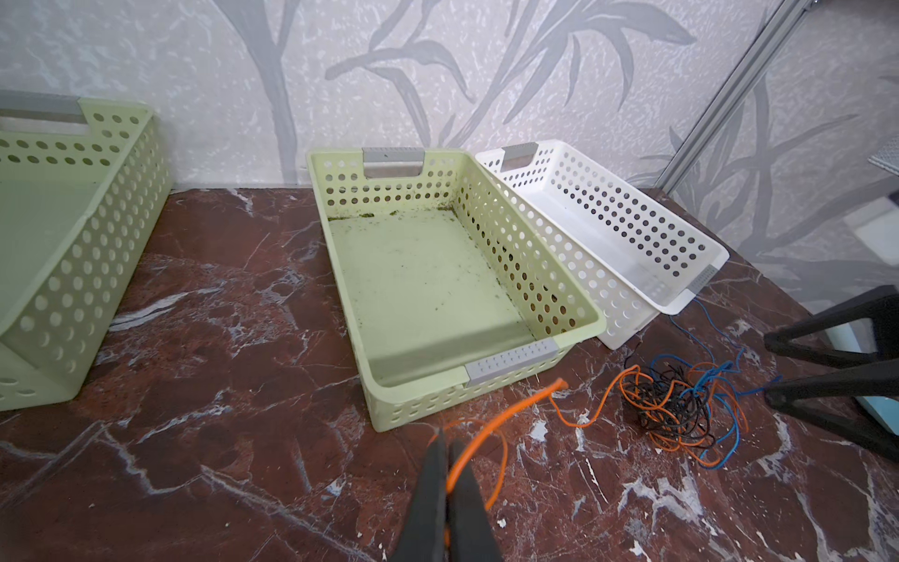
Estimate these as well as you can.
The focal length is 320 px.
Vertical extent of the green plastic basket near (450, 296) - 85 mm
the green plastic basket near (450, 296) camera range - 363 mm
